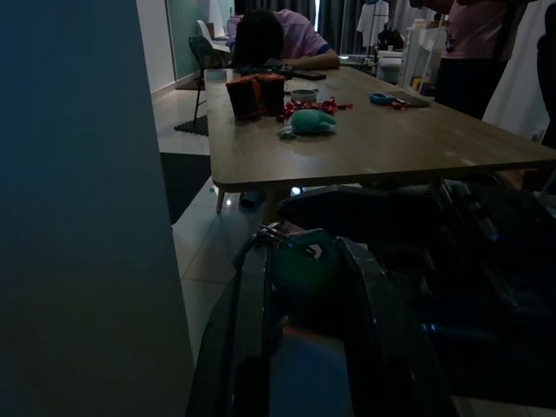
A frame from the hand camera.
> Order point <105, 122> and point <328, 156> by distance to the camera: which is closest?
Point <105, 122>.
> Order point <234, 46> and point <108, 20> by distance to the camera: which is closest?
Point <108, 20>.
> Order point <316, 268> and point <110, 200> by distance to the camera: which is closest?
Point <316, 268>.
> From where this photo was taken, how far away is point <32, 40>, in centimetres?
~26.8 cm.
